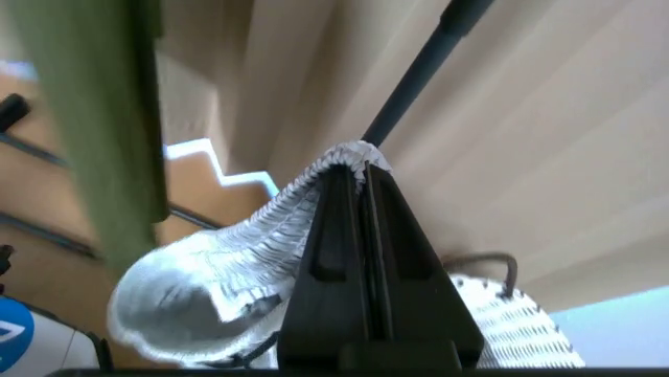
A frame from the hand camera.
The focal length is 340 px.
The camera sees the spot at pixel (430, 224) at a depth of 881 mm.
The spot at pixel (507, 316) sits 569 mm from the camera.
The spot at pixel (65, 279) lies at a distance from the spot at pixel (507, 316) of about 835 mm.
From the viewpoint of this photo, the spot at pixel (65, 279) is 679 mm away.
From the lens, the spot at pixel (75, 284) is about 682 mm away.
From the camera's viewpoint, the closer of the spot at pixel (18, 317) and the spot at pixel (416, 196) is the spot at pixel (18, 317).
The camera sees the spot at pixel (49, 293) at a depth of 660 mm.
